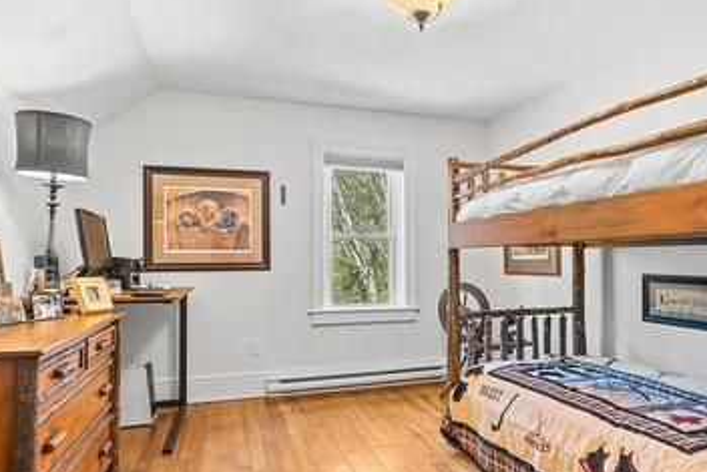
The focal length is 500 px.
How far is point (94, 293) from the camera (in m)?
2.199
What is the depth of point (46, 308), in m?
1.984
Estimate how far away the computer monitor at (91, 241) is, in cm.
271.9
